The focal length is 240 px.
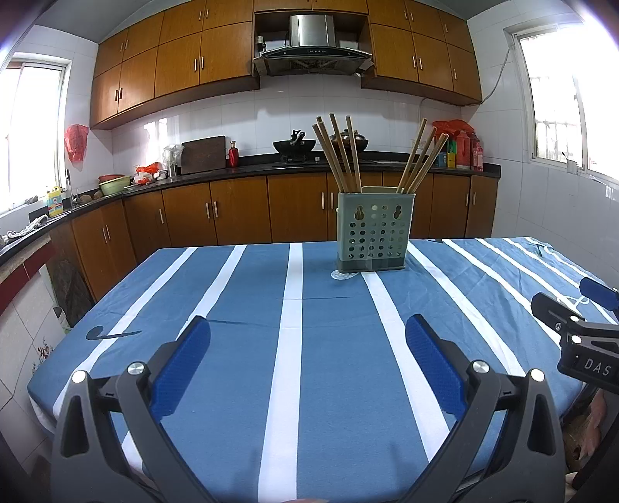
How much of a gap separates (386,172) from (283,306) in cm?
141.0

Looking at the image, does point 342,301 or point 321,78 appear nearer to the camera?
point 342,301

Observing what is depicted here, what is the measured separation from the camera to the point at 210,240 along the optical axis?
1.557 meters

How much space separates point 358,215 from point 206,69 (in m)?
1.771

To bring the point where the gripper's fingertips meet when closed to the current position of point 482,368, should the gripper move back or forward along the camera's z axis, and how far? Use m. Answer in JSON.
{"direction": "back", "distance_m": 0.070}

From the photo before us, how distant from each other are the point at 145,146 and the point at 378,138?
7.271 ft

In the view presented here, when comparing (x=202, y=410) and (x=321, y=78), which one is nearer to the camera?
(x=202, y=410)

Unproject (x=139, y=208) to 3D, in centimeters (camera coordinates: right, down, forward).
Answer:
(-125.5, -32.4, 141.1)

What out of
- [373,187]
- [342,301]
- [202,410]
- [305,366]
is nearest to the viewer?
[202,410]

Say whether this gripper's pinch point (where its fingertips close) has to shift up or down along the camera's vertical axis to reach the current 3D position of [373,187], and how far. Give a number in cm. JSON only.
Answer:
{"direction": "up", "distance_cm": 15.5}

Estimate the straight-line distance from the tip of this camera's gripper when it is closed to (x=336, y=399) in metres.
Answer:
0.121

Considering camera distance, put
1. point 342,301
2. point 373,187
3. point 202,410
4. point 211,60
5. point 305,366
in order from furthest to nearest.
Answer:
point 211,60
point 373,187
point 342,301
point 305,366
point 202,410

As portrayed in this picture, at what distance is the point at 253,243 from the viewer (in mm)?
1595

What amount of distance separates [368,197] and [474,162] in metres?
1.953

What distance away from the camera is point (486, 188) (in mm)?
1547

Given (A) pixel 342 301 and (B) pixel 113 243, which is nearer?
(A) pixel 342 301

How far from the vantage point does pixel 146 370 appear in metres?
0.062

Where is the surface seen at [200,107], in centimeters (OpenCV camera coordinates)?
(-96.5, -129.4, 167.0)

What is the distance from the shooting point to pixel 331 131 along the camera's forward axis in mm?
1852

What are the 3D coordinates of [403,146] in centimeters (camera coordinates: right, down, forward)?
(88.1, -99.1, 194.1)

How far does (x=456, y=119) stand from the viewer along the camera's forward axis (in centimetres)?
174.9

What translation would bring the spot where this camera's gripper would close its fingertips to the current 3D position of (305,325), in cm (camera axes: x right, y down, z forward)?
(-0.4, 5.8, 16.4)

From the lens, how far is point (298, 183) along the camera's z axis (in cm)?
146.6

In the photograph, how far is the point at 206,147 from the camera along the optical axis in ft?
5.813

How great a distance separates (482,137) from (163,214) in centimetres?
281.0

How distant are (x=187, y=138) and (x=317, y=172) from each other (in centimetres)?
130.0

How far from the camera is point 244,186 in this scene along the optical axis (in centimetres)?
143.9
